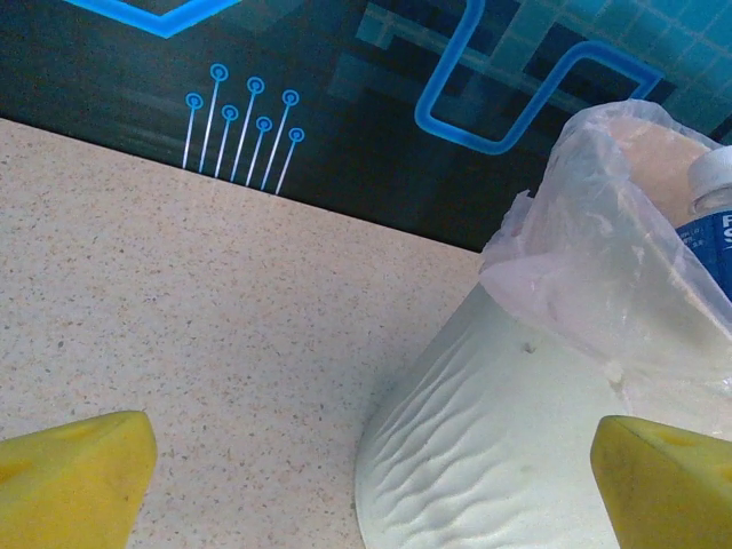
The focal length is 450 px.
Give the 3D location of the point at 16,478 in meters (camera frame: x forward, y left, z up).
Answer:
(0.065, 0.052, -0.030)

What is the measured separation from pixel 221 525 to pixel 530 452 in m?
0.23

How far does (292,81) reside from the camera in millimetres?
453

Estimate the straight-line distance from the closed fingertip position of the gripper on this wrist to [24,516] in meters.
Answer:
0.06

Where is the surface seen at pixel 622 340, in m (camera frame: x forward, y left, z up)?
(0.145, -0.085, -0.022)

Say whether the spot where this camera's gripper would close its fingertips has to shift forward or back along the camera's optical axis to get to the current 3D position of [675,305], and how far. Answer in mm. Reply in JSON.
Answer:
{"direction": "forward", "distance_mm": 37}

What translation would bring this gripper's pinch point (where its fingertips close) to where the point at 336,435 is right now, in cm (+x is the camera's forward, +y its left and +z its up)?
(28.6, 2.6, -10.3)

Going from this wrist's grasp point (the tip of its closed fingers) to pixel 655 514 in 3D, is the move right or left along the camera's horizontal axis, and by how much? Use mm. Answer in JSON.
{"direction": "right", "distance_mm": 47}

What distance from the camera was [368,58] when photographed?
0.44 metres

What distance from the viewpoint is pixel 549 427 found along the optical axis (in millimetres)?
181

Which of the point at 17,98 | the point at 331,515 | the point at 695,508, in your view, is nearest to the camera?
the point at 695,508

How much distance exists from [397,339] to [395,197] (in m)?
0.19

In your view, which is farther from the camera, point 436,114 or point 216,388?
point 436,114

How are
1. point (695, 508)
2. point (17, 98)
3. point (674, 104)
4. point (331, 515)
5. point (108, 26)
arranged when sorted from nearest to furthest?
1. point (695, 508)
2. point (331, 515)
3. point (108, 26)
4. point (17, 98)
5. point (674, 104)

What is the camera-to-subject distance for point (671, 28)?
43.8 centimetres

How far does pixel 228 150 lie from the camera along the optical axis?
50.5 centimetres

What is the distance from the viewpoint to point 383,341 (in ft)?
1.53

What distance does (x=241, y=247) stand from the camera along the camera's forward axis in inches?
18.58

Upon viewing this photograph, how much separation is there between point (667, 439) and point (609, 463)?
0.046ft

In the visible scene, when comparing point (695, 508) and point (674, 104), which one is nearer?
point (695, 508)

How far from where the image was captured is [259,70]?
0.44 m

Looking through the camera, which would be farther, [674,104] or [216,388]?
[674,104]

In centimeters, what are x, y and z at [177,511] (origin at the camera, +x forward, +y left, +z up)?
(29.8, 12.7, -16.1)

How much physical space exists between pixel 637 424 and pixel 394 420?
0.24 m

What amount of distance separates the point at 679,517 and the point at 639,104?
0.24 metres

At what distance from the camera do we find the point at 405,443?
0.29 m

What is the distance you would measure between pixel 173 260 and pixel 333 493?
257 mm
